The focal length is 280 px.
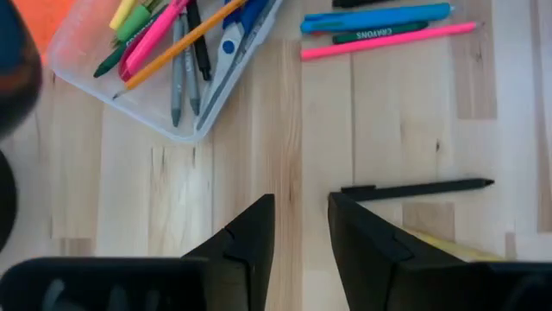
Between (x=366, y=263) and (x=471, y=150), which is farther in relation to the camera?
(x=471, y=150)

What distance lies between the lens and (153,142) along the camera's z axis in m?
0.241

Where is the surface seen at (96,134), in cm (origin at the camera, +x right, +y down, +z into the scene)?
(-15.8, -2.1, 24.1)

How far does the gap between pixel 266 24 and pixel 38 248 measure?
0.263 metres

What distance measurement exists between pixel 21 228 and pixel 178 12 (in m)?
0.224

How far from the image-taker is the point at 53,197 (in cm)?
23.6

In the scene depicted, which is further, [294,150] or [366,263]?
[294,150]

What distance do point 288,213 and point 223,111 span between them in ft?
0.345

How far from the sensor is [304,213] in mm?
239

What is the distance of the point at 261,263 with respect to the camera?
0.075 m

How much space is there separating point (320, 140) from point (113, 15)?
204 mm

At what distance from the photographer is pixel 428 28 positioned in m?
0.252

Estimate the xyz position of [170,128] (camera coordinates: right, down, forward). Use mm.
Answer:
(-93, -26, 241)

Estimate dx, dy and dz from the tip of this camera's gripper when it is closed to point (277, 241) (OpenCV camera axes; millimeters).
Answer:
(-11, 51, 127)

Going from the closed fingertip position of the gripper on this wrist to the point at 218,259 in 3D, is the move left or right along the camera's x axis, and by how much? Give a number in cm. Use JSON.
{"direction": "left", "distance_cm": 2.3}

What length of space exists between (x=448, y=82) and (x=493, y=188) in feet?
0.334

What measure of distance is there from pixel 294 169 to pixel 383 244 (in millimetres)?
177

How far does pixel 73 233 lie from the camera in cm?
23.4

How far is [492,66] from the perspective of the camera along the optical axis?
251 millimetres

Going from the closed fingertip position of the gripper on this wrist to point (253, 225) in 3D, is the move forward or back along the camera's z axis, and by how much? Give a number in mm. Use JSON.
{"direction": "back", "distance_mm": 34}

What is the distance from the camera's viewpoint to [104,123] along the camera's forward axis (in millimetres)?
242

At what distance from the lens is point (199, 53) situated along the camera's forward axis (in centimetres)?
23.5

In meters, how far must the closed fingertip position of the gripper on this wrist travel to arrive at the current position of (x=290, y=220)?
0.133

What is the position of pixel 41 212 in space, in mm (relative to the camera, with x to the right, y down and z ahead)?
(-201, 46, 235)

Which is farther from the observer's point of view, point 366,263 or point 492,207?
point 492,207
